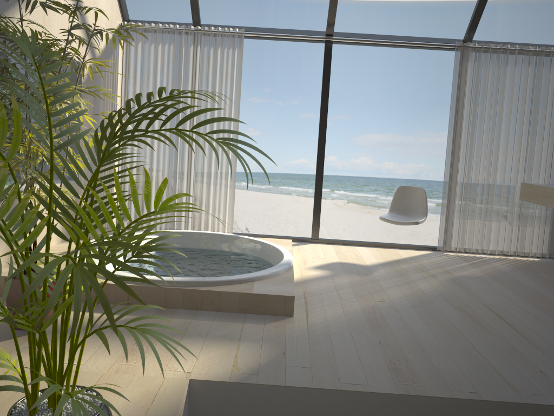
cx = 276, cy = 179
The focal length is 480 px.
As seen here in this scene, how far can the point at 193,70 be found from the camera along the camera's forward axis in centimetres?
480

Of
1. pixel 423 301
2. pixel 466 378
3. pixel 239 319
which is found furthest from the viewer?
pixel 423 301

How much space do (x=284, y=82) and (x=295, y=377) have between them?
44.2ft

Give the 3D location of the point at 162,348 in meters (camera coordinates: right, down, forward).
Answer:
(-0.55, 0.80, 2.27)

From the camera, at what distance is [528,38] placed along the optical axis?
13678mm

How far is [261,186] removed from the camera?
15185 millimetres

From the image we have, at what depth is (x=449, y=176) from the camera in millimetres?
4767

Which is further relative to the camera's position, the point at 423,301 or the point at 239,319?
the point at 423,301

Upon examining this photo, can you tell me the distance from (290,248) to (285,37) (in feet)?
6.82

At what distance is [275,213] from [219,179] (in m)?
10.5

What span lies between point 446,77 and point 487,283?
1177cm

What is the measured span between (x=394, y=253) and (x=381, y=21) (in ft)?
38.1

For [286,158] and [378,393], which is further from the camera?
[286,158]

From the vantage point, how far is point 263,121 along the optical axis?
15.0 metres

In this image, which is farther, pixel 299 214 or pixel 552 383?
pixel 299 214

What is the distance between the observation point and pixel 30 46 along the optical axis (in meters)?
1.39

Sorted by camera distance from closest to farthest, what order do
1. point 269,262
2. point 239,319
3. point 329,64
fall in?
point 239,319 → point 269,262 → point 329,64

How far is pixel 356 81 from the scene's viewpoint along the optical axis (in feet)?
48.9

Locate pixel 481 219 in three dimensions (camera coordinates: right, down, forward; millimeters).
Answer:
(2065, 408, 4843)

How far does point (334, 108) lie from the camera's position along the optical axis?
15.0m

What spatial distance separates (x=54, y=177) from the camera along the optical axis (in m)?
3.68

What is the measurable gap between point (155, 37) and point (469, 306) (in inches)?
147

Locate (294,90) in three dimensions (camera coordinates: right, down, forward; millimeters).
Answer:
(551, -2772, 15017)
